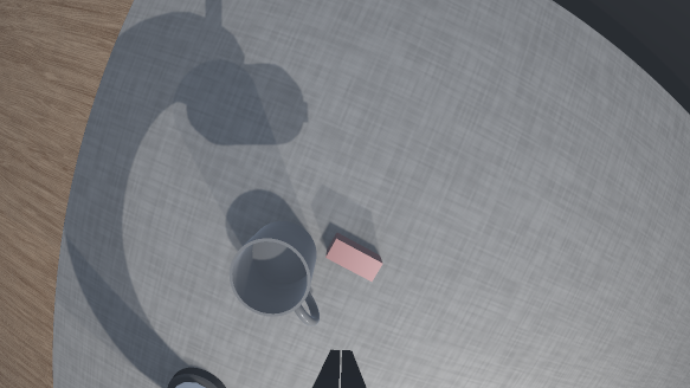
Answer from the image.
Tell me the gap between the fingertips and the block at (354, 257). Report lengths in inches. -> 8.8 in
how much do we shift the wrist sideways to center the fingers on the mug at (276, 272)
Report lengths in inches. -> Left by 3.2 in
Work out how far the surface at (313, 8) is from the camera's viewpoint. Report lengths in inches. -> 14.7 in
